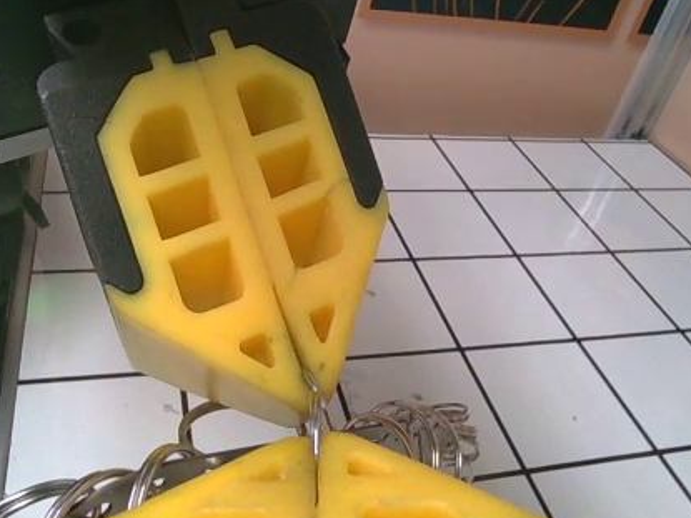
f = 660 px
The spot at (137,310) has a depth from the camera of 0.102 m.
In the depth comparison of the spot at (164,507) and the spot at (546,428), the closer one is the spot at (164,507).
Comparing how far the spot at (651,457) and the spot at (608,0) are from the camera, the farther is the spot at (608,0).
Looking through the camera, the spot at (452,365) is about 0.472 m away.
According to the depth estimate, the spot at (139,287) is 0.102 m from the camera.
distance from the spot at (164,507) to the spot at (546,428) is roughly 0.413 m
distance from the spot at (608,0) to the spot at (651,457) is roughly 0.554 m
